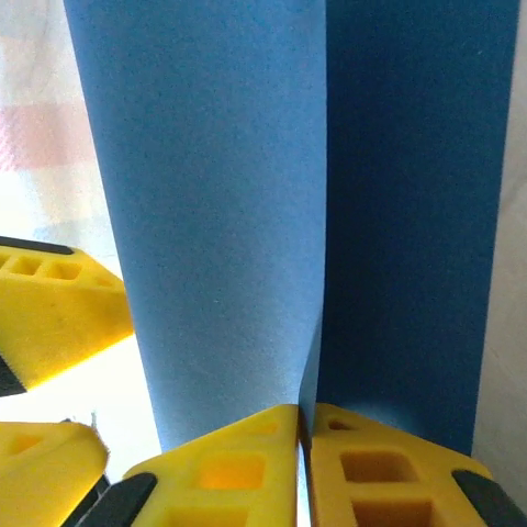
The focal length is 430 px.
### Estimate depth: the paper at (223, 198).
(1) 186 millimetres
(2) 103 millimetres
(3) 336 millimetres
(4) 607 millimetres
2

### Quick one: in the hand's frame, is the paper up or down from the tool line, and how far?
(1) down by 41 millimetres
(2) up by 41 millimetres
2

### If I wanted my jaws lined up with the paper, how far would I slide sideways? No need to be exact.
left by 19 millimetres

